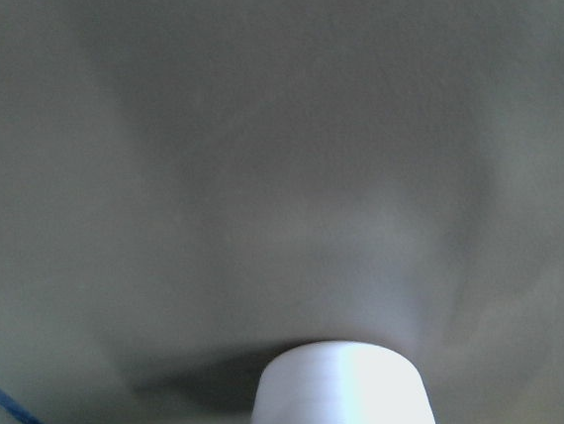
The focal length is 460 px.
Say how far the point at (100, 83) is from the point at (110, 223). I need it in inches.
Roughly 1.6 in.
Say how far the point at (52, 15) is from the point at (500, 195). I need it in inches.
Roughly 3.8 in.
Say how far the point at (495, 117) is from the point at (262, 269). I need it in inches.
Roughly 2.7 in.
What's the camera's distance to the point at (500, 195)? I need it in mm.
Estimated at 102 mm.
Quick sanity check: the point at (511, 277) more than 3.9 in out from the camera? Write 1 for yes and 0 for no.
1
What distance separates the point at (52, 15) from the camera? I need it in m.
It's roughly 0.076 m from the lens.
